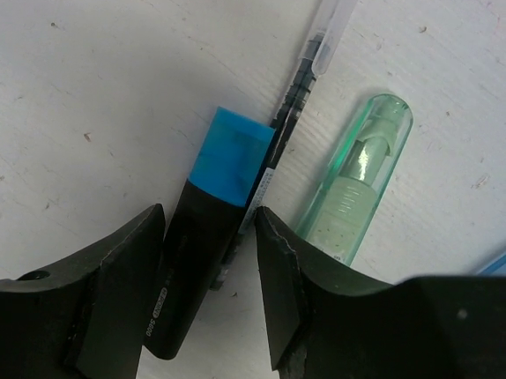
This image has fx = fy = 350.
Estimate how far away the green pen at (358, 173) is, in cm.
13.6
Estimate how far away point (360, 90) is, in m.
0.142
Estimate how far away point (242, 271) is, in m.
0.154
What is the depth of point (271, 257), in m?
0.106
